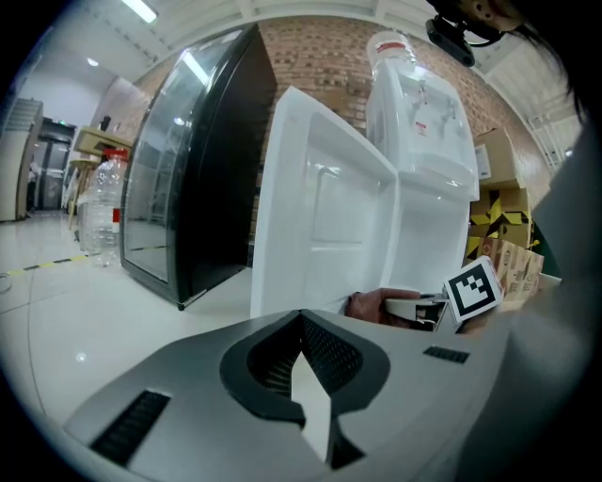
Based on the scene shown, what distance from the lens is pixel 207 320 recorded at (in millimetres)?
277

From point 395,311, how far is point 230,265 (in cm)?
51.9

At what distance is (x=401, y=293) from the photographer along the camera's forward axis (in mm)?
231

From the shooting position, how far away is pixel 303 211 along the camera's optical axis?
0.176 metres

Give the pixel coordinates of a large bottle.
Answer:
(400, 57)

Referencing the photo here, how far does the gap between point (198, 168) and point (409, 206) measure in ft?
2.067

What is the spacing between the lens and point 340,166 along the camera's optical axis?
8.10 inches

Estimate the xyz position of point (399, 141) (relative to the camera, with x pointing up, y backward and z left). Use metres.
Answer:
(0.230, -0.253, -0.227)

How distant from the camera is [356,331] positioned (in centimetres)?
7.0

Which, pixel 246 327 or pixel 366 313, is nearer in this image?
pixel 246 327

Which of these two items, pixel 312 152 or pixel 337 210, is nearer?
pixel 312 152

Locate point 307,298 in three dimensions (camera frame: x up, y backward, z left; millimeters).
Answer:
(-92, -214, -8)

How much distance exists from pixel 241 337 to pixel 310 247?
0.147 metres

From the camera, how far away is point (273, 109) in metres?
0.589

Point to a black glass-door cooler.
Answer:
[189, 180]

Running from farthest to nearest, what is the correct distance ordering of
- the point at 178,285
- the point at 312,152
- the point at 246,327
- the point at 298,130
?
the point at 178,285, the point at 312,152, the point at 298,130, the point at 246,327

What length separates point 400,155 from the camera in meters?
0.256

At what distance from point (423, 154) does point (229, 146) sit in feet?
1.748

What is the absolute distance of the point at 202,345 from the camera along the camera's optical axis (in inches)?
2.12
